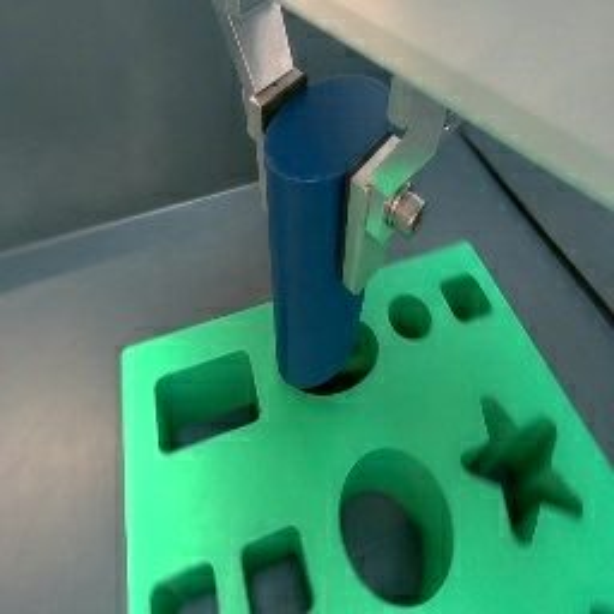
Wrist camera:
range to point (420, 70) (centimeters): 8
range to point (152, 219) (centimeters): 33
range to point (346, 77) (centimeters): 13
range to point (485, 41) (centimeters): 7
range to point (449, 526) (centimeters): 17
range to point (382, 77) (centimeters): 35
